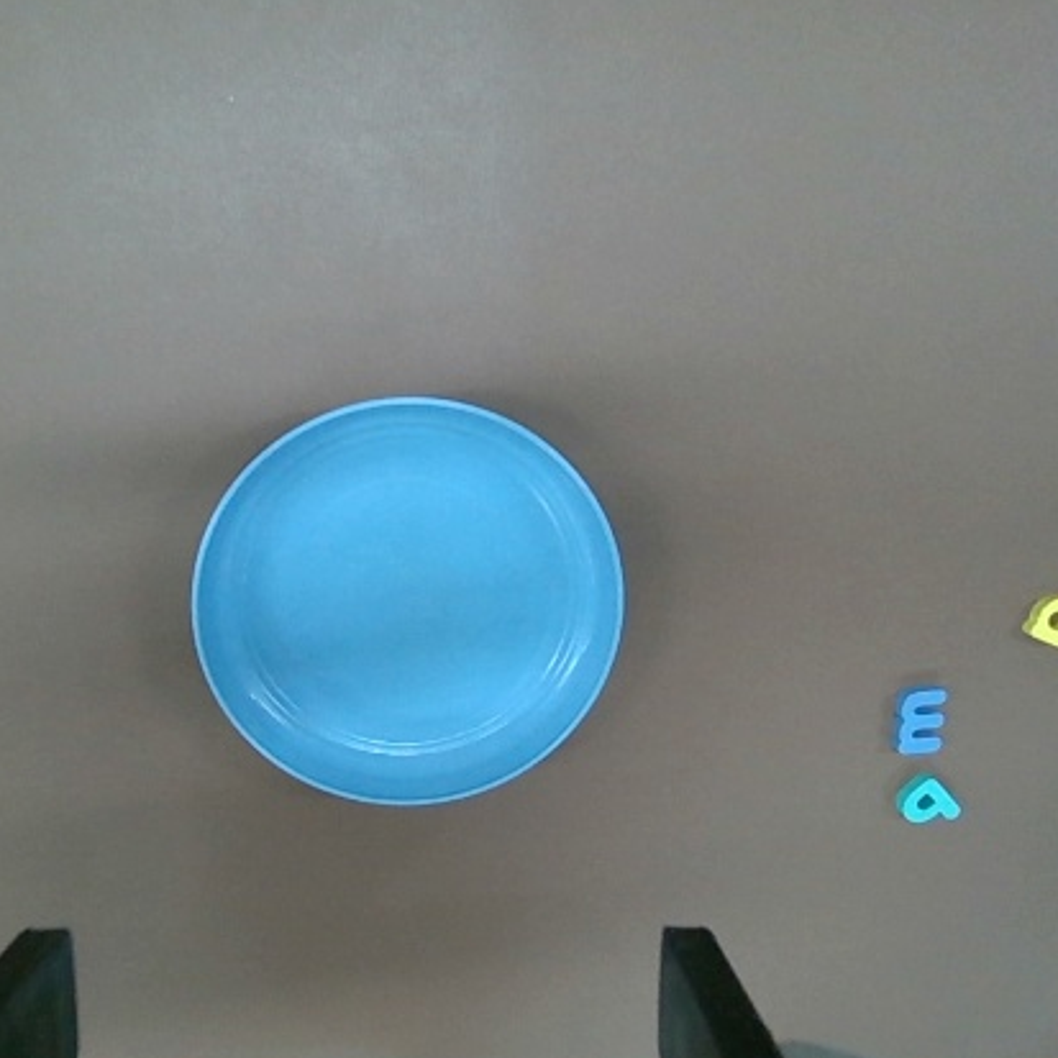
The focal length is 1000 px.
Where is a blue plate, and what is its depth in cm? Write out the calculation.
Location: (411, 577)
Edges: (193, 600), (621, 600)
Span in pixels = 621 - 193 = 428 px
Physical span ~ 19.6 cm
Distance from the camera = focal length * physical span / span in pixels = 1000 * 19.6 / 428 = 45.8 cm
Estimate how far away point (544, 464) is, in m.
0.45
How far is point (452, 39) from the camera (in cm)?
41.1
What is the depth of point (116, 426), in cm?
44.5
